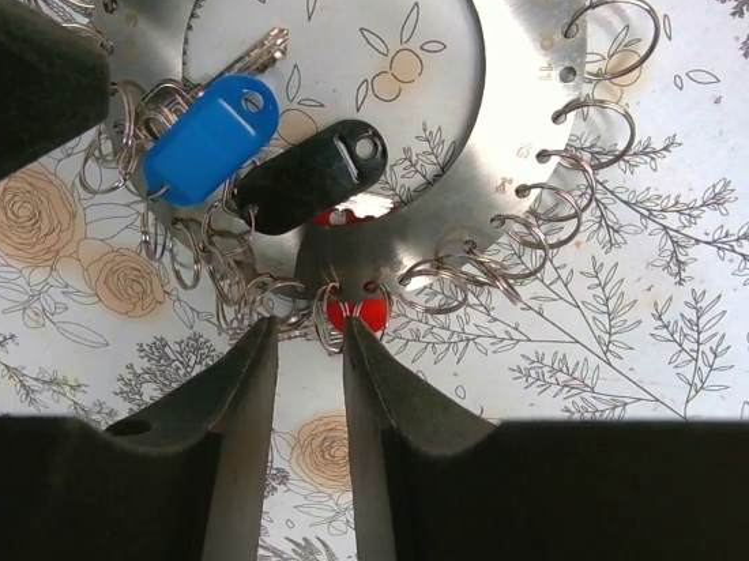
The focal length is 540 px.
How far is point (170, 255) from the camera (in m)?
0.183
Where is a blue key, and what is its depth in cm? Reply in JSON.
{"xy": [233, 120], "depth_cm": 15.1}
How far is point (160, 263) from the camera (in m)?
0.185
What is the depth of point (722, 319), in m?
0.177
